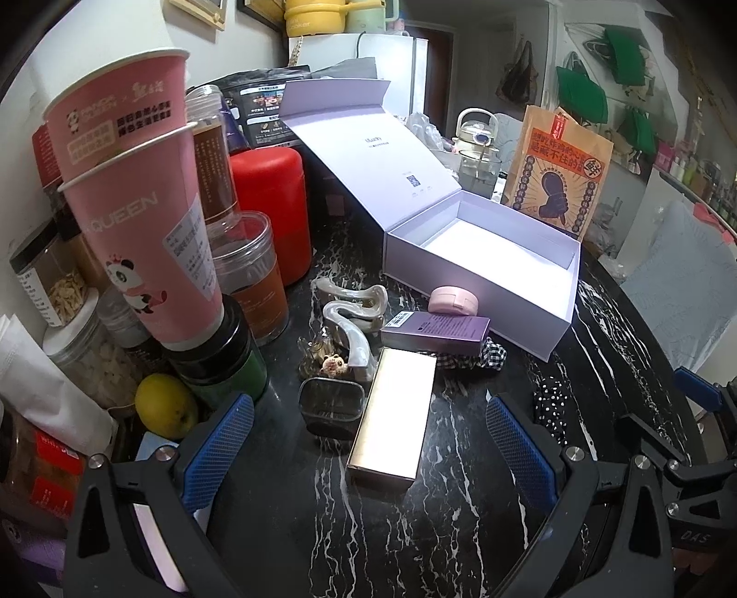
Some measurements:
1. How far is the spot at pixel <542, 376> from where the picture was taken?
245 millimeters
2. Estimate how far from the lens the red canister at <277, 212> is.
260 millimeters
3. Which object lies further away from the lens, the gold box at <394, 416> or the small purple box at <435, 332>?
the small purple box
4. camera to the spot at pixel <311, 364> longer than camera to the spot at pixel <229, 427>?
yes
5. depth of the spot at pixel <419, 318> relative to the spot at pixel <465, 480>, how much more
85 millimeters
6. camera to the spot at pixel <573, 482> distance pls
49 millimeters
